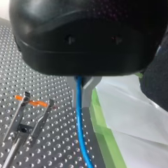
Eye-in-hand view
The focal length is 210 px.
Looking at this photo, what's the depth of the spot at (35,133)?
A: 14.2 inches
B: 2.9 inches
C: 4.9 inches
D: 8.4 inches
-> D
Quick one: depth of the spot at (34,131)?
A: 4.8 inches
B: 8.3 inches
-> B
distance the spot at (57,92) and the spot at (34,131)
A: 3.4 inches
B: 12.6 inches
C: 6.6 inches
-> B
What distance separates the spot at (32,139) from the camera?
A: 6.1 inches
B: 12.0 inches
C: 8.5 inches
D: 4.3 inches
-> C
